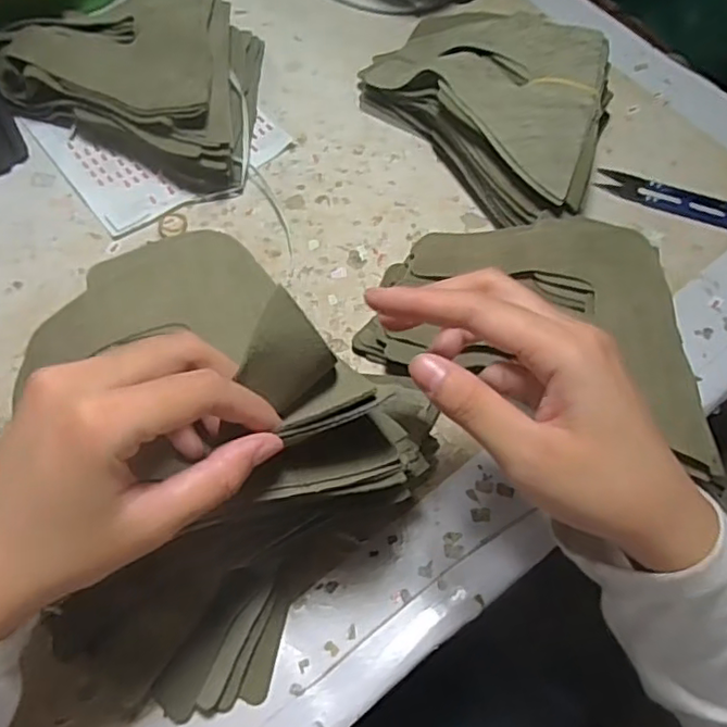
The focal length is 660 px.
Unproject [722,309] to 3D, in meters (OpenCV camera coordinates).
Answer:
(0.236, -0.036, 0.432)

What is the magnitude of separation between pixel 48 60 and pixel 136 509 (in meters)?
0.360

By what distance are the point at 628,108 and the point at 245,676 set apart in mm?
484

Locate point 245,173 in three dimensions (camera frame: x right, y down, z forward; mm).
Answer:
(-83, -133, 461)

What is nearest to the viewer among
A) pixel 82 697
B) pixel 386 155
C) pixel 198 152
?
pixel 82 697

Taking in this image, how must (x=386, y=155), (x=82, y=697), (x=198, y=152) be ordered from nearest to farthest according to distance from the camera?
(x=82, y=697)
(x=198, y=152)
(x=386, y=155)

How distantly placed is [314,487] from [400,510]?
0.344 feet

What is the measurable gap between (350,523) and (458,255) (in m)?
0.179

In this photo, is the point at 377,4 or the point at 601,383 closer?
the point at 601,383

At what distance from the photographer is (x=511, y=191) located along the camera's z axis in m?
0.425

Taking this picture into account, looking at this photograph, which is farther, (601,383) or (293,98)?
(293,98)

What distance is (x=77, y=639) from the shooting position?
306mm

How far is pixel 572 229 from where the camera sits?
1.342ft

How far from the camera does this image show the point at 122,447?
209mm

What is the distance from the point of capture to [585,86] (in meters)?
0.439

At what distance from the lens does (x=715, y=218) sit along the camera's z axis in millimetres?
466

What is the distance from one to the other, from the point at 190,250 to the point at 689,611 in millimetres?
259

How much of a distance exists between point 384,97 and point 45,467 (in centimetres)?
39.0

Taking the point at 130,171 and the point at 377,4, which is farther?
the point at 377,4

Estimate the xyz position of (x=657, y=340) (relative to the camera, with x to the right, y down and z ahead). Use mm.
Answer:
(170, -13, 380)

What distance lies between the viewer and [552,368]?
0.765ft

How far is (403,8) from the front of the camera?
55.7 cm

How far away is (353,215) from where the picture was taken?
1.501 feet
